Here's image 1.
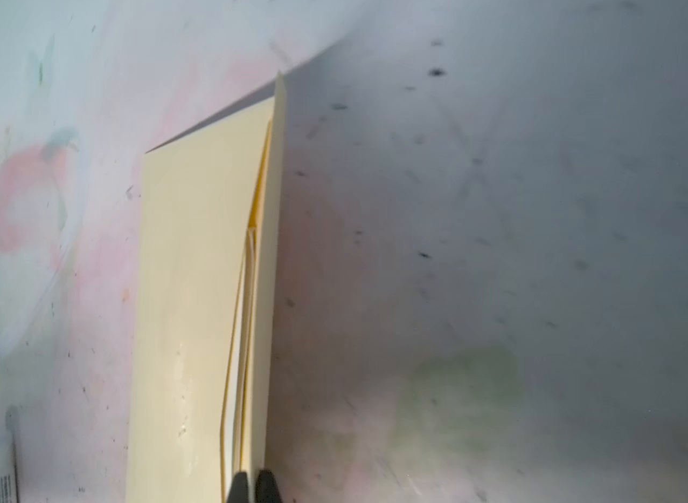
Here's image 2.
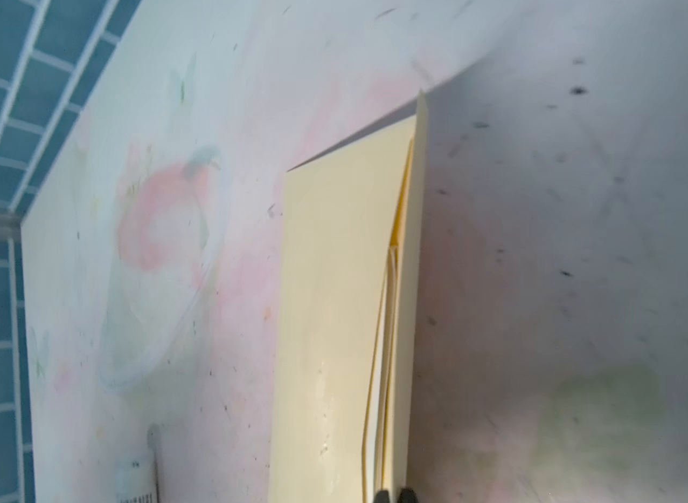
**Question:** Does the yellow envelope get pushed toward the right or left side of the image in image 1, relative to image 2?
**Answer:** Left

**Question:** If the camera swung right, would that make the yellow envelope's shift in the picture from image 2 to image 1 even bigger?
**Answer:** Yes

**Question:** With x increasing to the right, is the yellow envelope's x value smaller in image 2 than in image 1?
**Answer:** No

